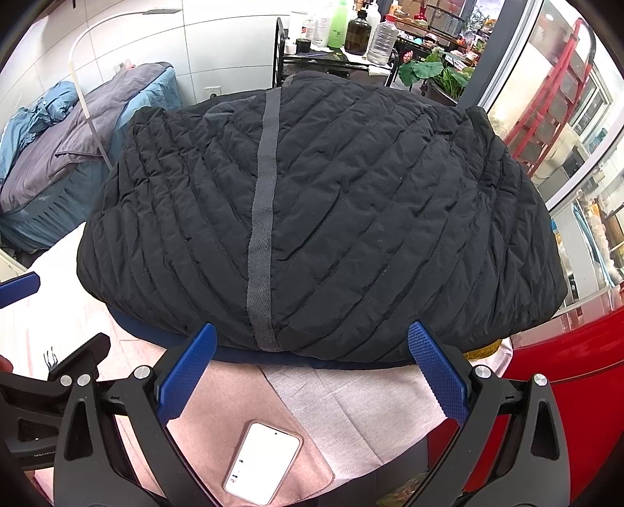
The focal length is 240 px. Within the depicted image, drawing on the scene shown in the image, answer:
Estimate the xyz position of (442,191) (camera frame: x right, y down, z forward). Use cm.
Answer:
(10.1, -4.6, 15.9)

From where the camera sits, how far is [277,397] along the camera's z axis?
277 millimetres

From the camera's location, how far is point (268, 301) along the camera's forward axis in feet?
0.473

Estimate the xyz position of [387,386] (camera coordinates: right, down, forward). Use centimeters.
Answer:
(10.6, 18.5, 28.3)

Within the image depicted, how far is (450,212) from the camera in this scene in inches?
6.18

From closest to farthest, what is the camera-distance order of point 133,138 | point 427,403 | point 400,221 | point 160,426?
point 160,426 → point 400,221 → point 133,138 → point 427,403

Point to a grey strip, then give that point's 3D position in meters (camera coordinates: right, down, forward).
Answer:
(262,218), at (-0.031, -0.023, 0.154)

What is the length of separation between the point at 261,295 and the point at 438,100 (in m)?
2.128

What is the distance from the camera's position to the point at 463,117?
19.1 cm

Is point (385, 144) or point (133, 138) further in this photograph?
point (133, 138)

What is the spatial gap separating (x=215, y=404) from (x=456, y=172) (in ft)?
1.294

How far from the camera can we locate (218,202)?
0.545 feet

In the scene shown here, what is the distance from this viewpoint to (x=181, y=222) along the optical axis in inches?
6.57

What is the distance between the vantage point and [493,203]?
6.89 inches

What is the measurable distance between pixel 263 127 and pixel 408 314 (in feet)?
0.593

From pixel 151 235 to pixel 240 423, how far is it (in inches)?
10.53

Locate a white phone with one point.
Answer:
(262, 468)

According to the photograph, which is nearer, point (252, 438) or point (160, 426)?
point (160, 426)

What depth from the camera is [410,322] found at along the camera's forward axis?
141mm
